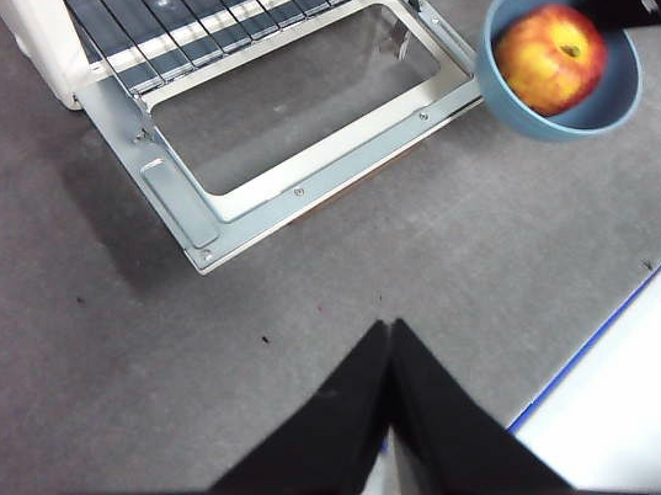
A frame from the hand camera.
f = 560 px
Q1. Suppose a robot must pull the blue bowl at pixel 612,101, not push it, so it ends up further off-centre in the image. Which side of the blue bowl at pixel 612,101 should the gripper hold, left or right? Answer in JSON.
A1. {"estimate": "right"}

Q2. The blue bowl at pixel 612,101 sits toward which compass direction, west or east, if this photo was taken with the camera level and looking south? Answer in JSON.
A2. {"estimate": "west"}

